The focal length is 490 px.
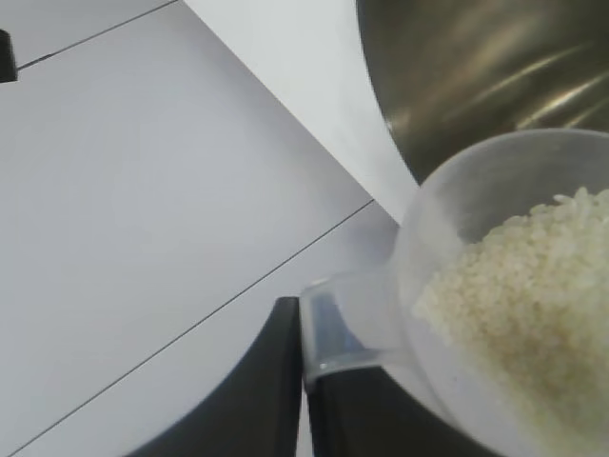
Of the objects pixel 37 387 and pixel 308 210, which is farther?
pixel 308 210

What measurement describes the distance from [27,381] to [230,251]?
0.22 metres

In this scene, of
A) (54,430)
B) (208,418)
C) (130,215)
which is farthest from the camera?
(130,215)

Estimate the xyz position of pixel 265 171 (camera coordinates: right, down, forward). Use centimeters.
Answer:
(-5.6, -5.4, 60.1)

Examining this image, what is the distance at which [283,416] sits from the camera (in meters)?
0.07

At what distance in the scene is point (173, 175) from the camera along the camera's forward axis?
0.57 metres

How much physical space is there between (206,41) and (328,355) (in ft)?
2.23

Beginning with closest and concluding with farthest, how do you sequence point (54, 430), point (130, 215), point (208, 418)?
point (208, 418), point (54, 430), point (130, 215)

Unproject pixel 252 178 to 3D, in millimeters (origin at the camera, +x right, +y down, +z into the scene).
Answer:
(-70, -45, 594)

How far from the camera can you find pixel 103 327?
1.525 ft

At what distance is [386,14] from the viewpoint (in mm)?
229

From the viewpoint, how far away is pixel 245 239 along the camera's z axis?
547mm

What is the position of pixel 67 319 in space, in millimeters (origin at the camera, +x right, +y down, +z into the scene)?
(-227, 97, 462)

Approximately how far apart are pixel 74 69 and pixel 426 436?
2.197 feet

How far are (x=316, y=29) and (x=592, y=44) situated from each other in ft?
0.67

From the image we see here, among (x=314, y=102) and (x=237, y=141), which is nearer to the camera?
(x=314, y=102)

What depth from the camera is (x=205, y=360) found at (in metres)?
0.47

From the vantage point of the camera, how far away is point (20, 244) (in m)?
0.49

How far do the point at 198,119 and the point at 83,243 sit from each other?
0.702 feet

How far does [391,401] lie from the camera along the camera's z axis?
0.246ft

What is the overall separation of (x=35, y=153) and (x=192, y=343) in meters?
0.28

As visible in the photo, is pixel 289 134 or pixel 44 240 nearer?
pixel 44 240

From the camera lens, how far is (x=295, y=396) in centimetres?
8.3
